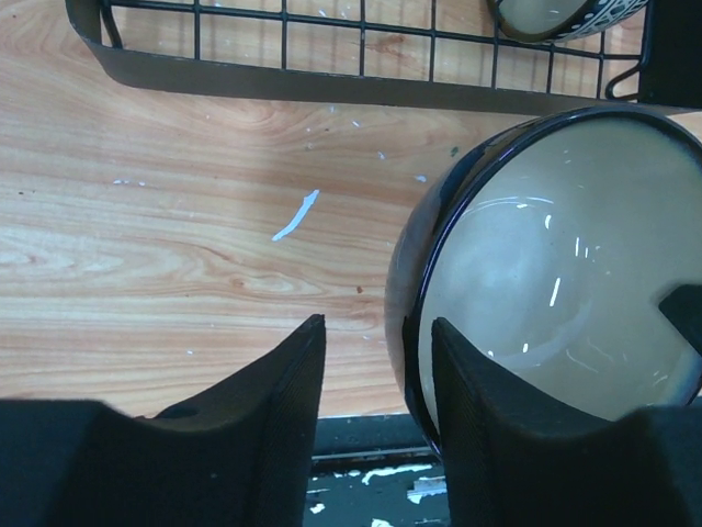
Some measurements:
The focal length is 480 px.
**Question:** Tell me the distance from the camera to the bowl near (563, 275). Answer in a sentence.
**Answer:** The z-distance from the camera to the bowl near (563, 275) is 179 mm.

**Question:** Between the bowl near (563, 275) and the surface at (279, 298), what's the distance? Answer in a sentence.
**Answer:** The distance separating the bowl near (563, 275) and the surface at (279, 298) is roughly 138 mm.

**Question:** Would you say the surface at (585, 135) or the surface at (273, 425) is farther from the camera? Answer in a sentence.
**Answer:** Between the surface at (585, 135) and the surface at (273, 425), the greater distance from the camera belongs to the surface at (585, 135).

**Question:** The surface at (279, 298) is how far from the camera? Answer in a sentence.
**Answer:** From the lens, the surface at (279, 298) is about 248 mm away.

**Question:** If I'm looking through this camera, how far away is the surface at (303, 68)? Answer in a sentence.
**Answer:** The camera's distance to the surface at (303, 68) comes out to 234 mm.

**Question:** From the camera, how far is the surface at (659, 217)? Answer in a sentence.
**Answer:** From the viewpoint of this photo, the surface at (659, 217) is 158 mm away.

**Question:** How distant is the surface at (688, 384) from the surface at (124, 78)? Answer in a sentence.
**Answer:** The actual distance between the surface at (124, 78) and the surface at (688, 384) is close to 242 mm.

